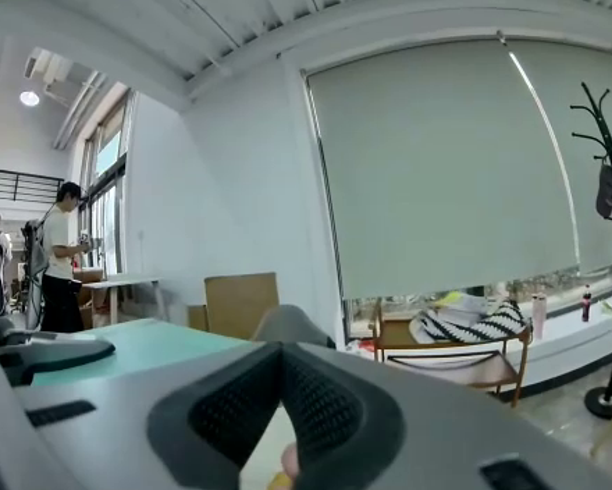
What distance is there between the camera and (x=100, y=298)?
5.189ft

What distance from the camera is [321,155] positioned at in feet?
4.611

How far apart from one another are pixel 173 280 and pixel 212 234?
0.651 meters

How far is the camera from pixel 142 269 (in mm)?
1850

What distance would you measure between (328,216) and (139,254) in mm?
2035

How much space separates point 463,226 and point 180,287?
2.175 meters

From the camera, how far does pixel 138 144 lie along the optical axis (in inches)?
75.86

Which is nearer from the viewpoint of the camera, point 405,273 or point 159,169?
point 405,273

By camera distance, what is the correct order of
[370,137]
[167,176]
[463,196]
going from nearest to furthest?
[463,196] → [370,137] → [167,176]

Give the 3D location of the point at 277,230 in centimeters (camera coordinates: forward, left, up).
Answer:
(132.6, 18.1, 9.3)

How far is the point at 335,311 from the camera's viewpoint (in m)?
1.268

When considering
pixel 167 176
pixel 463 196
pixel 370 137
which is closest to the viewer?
pixel 463 196

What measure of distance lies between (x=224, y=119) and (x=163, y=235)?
47.43 inches

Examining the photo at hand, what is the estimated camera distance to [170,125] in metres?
1.704

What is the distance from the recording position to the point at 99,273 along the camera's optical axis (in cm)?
179.2

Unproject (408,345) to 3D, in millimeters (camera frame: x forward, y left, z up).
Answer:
(800, -432, -418)

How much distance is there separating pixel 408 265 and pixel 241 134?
1474 millimetres

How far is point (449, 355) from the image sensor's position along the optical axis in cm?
96.3

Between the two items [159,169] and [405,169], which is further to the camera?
[159,169]

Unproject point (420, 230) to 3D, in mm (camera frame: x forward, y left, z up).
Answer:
(1224, -704, 87)

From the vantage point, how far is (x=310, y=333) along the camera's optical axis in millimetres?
1192

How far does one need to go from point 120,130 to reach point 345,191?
13.679 feet

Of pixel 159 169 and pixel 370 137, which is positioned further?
pixel 159 169
